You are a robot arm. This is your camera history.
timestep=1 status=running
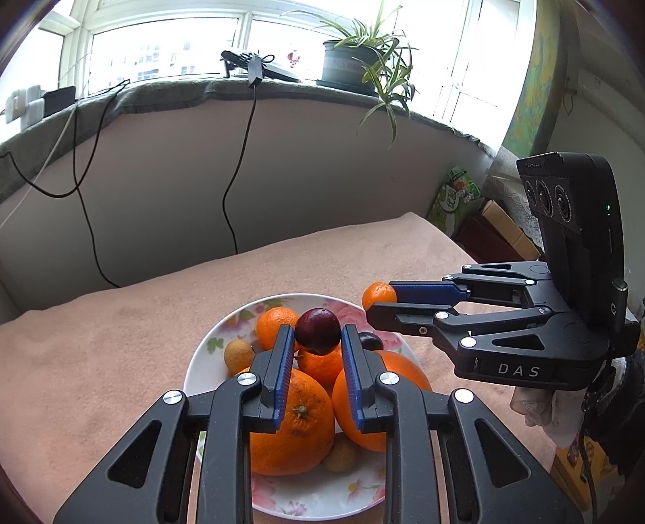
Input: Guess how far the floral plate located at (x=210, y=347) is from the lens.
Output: 0.161 m
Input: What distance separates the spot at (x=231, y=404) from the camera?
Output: 0.065 m
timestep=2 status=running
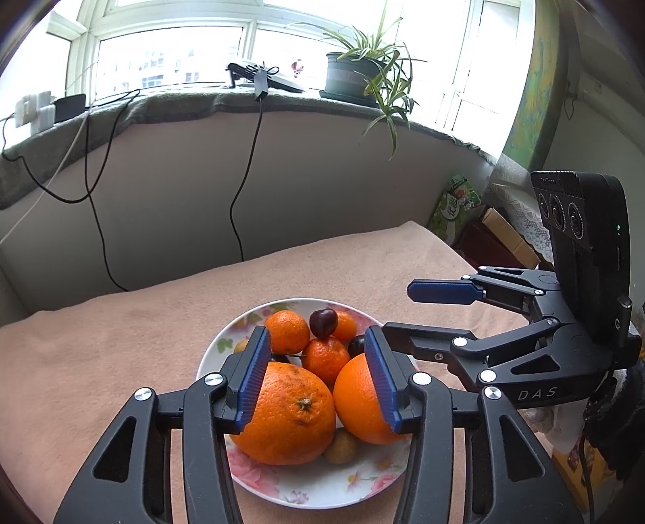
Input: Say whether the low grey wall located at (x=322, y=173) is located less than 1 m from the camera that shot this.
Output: yes
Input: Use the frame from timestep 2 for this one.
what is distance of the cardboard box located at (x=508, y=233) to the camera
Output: 0.614 m
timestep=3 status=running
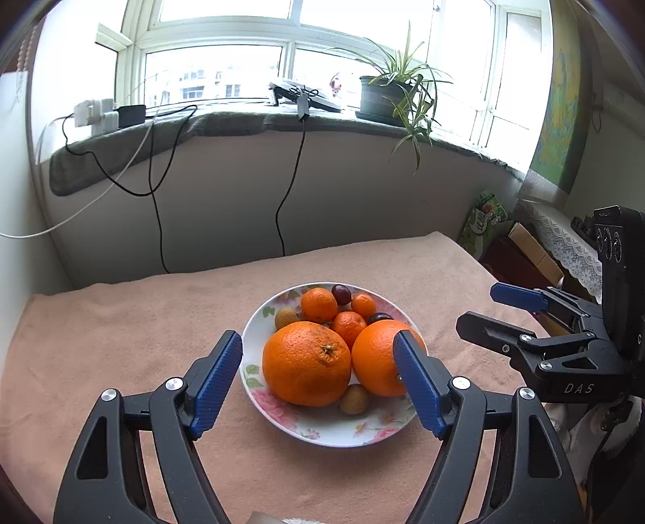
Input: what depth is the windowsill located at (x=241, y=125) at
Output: 0.339 m
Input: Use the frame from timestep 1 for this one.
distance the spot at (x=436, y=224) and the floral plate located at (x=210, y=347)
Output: 0.815 m
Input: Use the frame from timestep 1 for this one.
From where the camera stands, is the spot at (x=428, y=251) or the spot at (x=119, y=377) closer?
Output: the spot at (x=119, y=377)
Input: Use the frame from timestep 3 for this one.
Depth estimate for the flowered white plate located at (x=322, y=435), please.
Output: 0.154 m
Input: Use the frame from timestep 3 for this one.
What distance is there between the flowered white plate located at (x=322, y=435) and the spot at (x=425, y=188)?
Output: 0.617 m
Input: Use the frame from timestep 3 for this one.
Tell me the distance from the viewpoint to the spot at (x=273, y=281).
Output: 0.316 m
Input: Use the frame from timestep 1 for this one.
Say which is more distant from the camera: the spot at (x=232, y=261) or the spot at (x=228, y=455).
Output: the spot at (x=232, y=261)
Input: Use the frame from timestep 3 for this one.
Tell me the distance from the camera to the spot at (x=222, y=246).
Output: 0.448 m
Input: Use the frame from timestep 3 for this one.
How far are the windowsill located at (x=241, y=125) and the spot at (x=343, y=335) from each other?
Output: 0.348 m
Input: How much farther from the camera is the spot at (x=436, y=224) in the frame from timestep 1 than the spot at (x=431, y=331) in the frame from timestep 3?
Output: 0.501 m
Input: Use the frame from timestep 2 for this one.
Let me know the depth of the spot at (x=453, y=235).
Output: 0.748 m
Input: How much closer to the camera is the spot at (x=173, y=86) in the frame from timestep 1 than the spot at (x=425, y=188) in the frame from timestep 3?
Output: 0.379 m
